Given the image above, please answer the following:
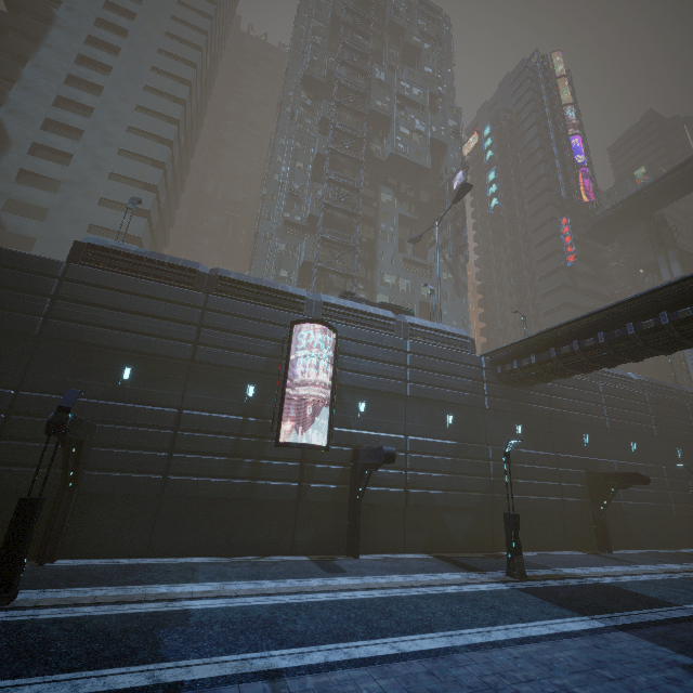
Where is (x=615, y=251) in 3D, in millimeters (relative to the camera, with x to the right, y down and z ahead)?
(51641, -18184, 66500)

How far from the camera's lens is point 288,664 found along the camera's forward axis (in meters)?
7.00

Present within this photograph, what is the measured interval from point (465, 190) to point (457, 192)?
0.59 m

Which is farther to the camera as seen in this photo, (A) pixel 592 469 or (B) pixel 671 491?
(B) pixel 671 491

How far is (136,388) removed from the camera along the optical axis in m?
15.6

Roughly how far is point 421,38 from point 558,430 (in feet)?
215

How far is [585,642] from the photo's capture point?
8.93 meters

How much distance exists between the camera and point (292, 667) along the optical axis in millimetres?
6895

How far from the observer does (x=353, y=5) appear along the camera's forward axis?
50812 millimetres

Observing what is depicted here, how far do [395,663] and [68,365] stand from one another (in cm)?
1609

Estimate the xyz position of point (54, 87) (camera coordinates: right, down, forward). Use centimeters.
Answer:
(-2737, -2432, 3250)

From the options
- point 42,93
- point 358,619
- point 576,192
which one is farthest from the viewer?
point 576,192

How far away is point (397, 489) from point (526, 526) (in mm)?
9435

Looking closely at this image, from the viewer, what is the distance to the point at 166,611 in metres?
9.09

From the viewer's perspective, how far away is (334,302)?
21.2 metres

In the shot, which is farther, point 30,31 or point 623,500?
point 30,31

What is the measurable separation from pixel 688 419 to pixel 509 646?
3540 cm

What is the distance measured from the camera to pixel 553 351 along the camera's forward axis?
64.5ft

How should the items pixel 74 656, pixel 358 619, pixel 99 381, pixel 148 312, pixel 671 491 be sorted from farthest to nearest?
pixel 671 491
pixel 148 312
pixel 99 381
pixel 358 619
pixel 74 656

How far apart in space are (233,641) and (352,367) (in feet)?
44.4

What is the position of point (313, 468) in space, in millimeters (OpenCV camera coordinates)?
(-1649, 6081, 17297)

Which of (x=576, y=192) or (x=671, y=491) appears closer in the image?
(x=671, y=491)

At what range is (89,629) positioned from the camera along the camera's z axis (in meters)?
7.84
